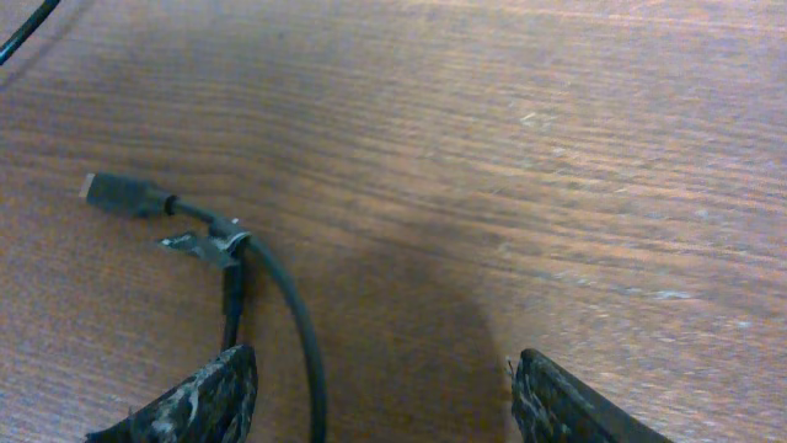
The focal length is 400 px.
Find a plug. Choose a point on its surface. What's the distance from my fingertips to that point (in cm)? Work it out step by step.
Where the fingertips would meet: at (389, 368), depth ~ 9.5 cm
Plug: at (124, 196), depth ~ 13.8 cm
Ahead = object depth - fingertip depth = 13.8 - 9.5 = 4.3 cm
Right of the fingertips ~ -9.2 cm
Down from the fingertips ~ -4.4 cm
Total distance = sqrt(ahead**2 + right**2 + down**2) = sqrt(4.3**2 + (-9.2)**2 + (-4.4)**2) = 11.1 cm
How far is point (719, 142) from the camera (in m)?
0.128
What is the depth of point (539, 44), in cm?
15.0
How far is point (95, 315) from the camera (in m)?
0.123
